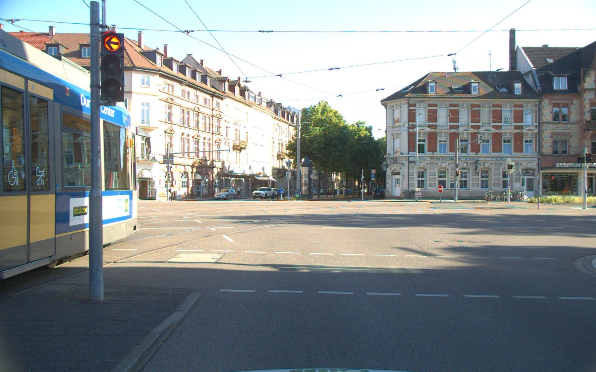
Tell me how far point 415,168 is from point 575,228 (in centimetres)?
4077

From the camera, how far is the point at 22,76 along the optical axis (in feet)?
21.3

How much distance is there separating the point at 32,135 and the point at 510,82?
201ft

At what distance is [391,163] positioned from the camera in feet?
194

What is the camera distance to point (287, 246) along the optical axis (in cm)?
1180

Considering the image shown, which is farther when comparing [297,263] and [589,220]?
[589,220]

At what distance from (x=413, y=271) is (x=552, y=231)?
32.2 feet

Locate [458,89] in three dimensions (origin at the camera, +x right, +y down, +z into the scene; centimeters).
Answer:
(1838, -1053, 5907)

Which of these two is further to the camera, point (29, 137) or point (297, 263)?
point (297, 263)

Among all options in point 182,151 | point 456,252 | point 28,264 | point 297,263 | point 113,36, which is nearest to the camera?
point 113,36

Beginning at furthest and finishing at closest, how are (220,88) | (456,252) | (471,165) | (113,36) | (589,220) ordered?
(220,88) → (471,165) → (589,220) → (456,252) → (113,36)

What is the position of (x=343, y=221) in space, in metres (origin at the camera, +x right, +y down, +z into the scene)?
(1.56, 1.42, 19.38)

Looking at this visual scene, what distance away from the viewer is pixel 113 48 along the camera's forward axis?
19.8ft

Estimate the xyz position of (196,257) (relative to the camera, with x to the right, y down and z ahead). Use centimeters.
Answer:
(-209, 140, 980)

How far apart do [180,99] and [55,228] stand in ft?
194

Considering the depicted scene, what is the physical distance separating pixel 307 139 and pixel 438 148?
17703 millimetres

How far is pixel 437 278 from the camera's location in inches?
327

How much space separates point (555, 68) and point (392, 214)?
155 ft

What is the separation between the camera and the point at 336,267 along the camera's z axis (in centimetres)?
904

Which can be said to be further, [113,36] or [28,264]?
[28,264]

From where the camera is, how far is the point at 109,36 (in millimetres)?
6066

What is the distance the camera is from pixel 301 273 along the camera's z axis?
27.4 ft

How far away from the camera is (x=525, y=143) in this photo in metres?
58.3
